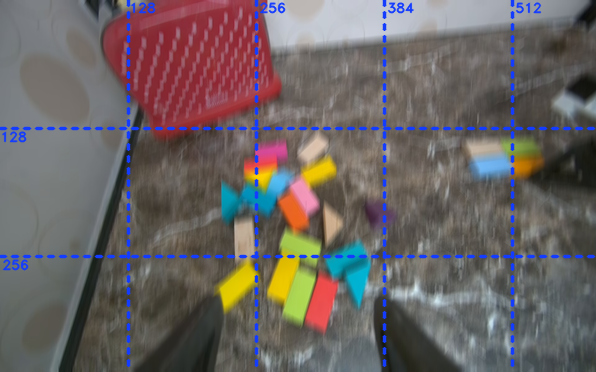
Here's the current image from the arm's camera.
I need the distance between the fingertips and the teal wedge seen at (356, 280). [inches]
8.2 inches

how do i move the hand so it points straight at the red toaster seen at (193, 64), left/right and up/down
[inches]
left by 6.5 inches and up by 3.9 inches

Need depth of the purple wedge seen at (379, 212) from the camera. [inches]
12.4 inches

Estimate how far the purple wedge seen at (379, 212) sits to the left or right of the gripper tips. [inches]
right by 5.0 inches

